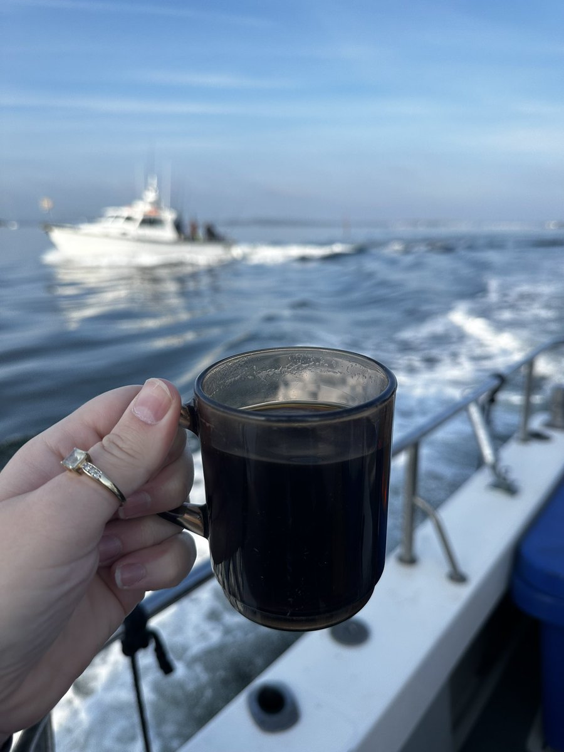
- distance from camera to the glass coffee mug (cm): 23.4
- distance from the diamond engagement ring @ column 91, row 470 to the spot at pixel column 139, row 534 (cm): 5.4
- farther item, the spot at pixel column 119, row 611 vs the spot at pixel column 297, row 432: spot at pixel column 119, row 611
